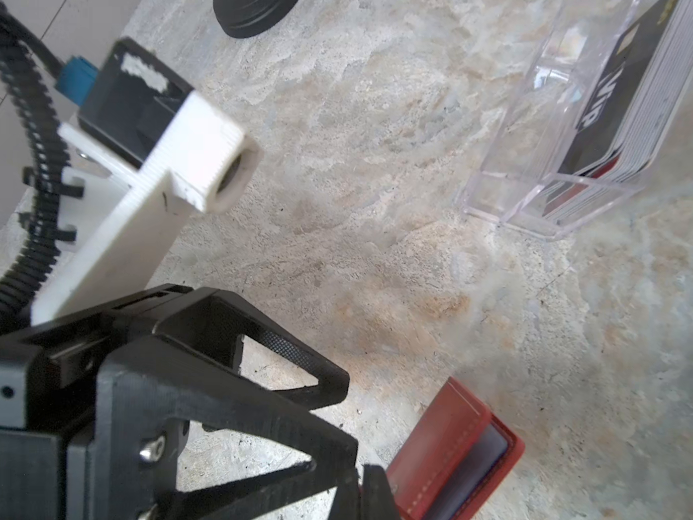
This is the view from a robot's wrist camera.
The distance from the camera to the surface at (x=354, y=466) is 11.0 centimeters.
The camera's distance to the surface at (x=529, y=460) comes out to 16.1 centimeters.
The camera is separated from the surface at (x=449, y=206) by 22.8 centimeters.
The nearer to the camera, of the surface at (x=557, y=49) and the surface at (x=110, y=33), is the surface at (x=557, y=49).
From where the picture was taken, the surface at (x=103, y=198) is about 13.0 centimeters away.
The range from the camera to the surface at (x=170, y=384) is 9.6 centimeters.
